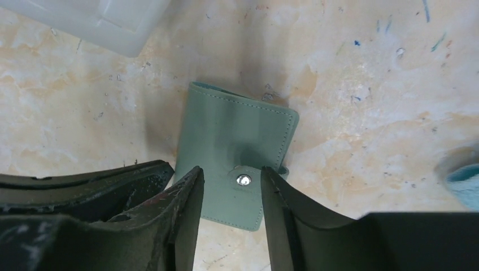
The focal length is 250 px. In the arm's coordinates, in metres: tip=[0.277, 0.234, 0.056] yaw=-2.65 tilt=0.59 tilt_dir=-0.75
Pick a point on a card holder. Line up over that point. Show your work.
Card holder: pixel (238, 128)
Where the gripper would land: (240, 156)
Error right in the picture ≈ -0.002 m
Error up in the picture ≈ 0.020 m
Picture right, in the arm's axes = (cos(yaw), sin(yaw)) = (cos(-2.65), sin(-2.65)) = (-0.882, -0.472)
Picture up, in the arm's axes = (-sin(yaw), cos(yaw)) = (0.472, -0.882)
Move = error right × picture right + error up × picture up = -0.002 × (-0.882, -0.472) + 0.020 × (0.472, -0.882) = (0.011, -0.017) m
Target = tip + move = (0.277, 0.234) + (0.011, -0.017) = (0.288, 0.217) m
Length of the move = √(0.011² + (-0.017)²) = 0.02025 m
Already lined up (within 0.02 m)? 0.02025 ≥ 0.02, so no
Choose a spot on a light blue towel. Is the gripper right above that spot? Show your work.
Light blue towel: pixel (463, 179)
Where the gripper would land: (240, 156)
Error right in the picture ≈ 0.143 m
Error up in the picture ≈ -0.005 m
Picture right, in the arm's axes = (cos(yaw), sin(yaw)) = (cos(-2.65), sin(-2.65)) = (-0.882, -0.472)
Picture up, in the arm's axes = (-sin(yaw), cos(yaw)) = (0.472, -0.882)
Move = error right × picture right + error up × picture up = 0.143 × (-0.882, -0.472) + (-0.005) × (0.472, -0.882) = (-0.128, -0.063) m
Target = tip + move = (0.277, 0.234) + (-0.128, -0.063) = (0.149, 0.171) m
Length of the move = √((-0.128)² + (-0.063)²) = 0.143 m
Lined up (within 0.02 m)? 0.143 ≥ 0.02, so no
